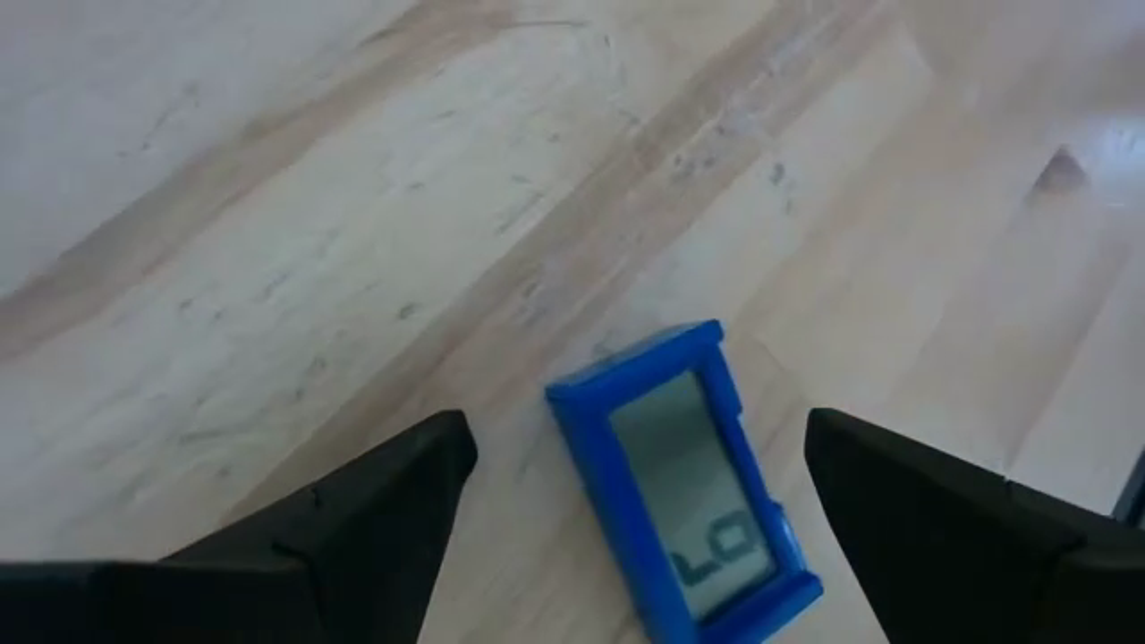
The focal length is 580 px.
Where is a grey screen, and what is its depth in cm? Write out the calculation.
Position in the image: (689, 474)
Opposite edges: (650, 514), (738, 477)
Size in pixels = √((738 − 650)² + (514 − 477)²) = 95 px
Real size ≈ 1.9 cm
Depth = focal length × real size ÷ size in pixels = 580 × 1.9 ÷ 95 = 11.6 cm
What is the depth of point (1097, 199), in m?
0.141
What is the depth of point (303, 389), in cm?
9.3
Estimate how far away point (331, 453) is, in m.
0.095
